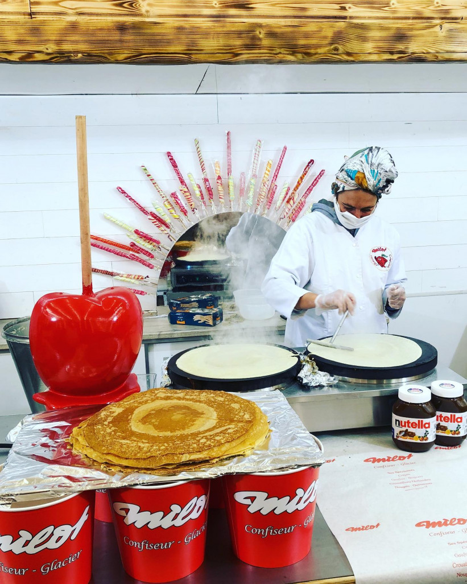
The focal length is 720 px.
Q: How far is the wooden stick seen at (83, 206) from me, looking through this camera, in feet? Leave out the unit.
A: 5.7
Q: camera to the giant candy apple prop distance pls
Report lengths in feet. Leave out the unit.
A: 5.7
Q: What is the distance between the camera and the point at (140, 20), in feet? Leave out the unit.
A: 7.7
